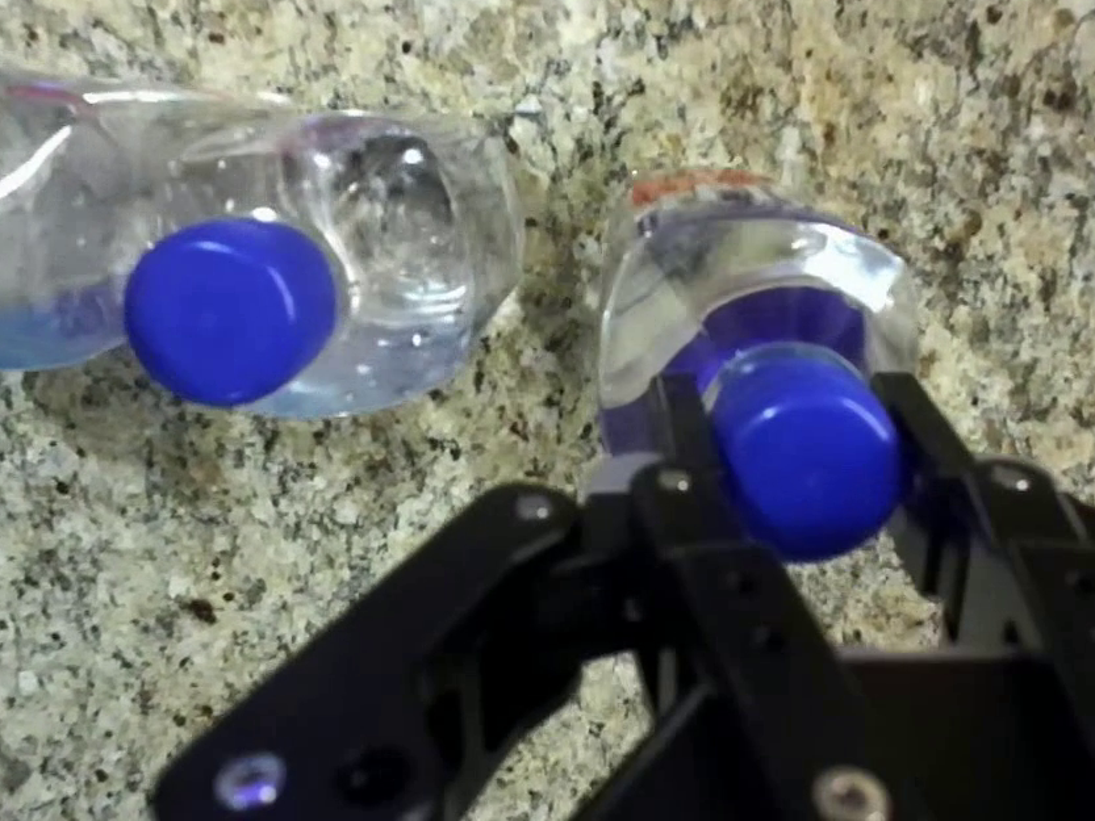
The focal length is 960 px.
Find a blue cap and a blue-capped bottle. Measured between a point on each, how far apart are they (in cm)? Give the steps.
Blue cap: pixel (229, 304), depth ≈ 15.2 cm
Blue-capped bottle: pixel (324, 277), depth ≈ 16.9 cm
Gap across the image ≈ 1.1 cm
Depth gap = 16.9 - 15.2 = 1.7 cm
Total distance = √(gap across the image² + depth gap²) = √(1.1² + 1.7²) = 2.0 cm
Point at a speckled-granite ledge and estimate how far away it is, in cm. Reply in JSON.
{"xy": [1089, 76], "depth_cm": 31.6}
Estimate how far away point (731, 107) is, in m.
0.32
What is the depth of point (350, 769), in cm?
8.3
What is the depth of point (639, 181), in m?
0.31
